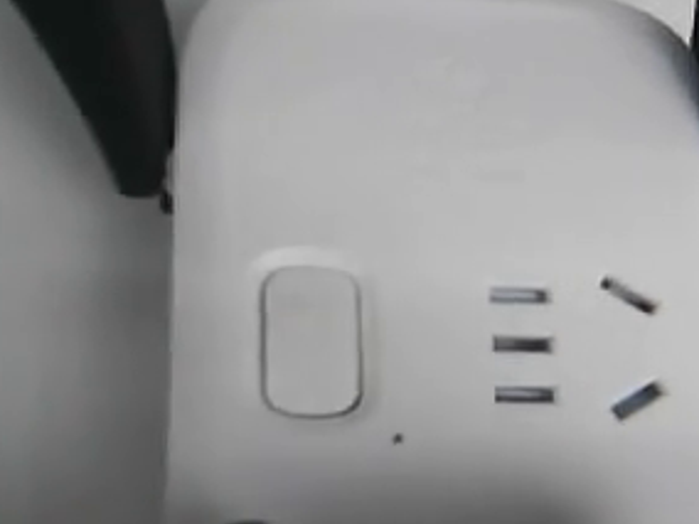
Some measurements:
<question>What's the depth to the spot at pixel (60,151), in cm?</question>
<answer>17.8 cm.</answer>
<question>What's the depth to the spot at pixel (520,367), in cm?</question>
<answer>14.6 cm.</answer>
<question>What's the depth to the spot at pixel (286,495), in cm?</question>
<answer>13.7 cm.</answer>
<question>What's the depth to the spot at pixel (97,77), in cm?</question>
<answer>14.1 cm.</answer>
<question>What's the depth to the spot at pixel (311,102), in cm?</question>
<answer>15.4 cm.</answer>
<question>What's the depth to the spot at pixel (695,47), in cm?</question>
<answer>16.8 cm.</answer>
